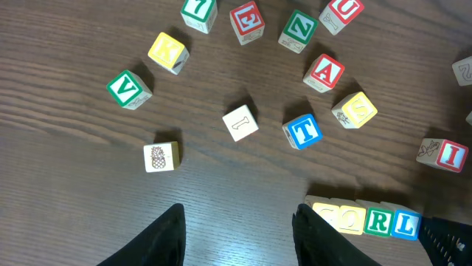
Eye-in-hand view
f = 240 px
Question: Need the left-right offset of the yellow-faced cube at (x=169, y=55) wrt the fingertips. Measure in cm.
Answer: 7cm to the left

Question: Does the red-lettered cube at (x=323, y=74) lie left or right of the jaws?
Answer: right

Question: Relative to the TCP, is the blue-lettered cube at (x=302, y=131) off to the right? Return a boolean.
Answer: true

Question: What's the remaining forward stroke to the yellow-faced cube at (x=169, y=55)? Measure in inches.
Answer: about 8in

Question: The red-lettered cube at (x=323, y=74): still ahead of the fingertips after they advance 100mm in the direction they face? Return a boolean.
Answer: true

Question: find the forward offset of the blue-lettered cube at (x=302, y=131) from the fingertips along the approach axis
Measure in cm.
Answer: about 16cm

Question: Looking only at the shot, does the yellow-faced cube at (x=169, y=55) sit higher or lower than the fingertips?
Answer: higher

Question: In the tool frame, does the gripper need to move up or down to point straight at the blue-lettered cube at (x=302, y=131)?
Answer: down

